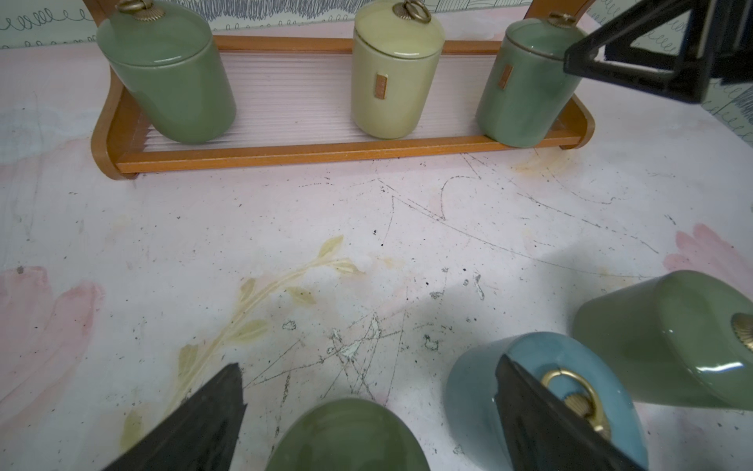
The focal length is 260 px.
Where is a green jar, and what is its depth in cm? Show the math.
Pixel: (668, 329)
Edge pixels: (660, 404), (667, 274)
Apparent span = √((667 - 660)² + (404 - 274)²) = 130 px
Actual span ≈ 8.1 cm
Distance = focal length × actual span / apparent span = 260 × 8.1 / 130 = 16.2 cm
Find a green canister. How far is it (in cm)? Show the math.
Pixel: (155, 41)
Edge pixels: (131, 94), (212, 38)
Apparent span = √((212 - 131)² + (94 - 38)²) = 98 px
Actual span ≈ 7.4 cm
Distance = focal length × actual span / apparent span = 260 × 7.4 / 98 = 19.6 cm
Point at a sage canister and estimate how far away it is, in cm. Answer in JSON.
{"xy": [398, 35], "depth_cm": 20.9}
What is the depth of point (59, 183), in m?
0.233
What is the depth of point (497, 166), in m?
0.307
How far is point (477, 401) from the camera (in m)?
0.147
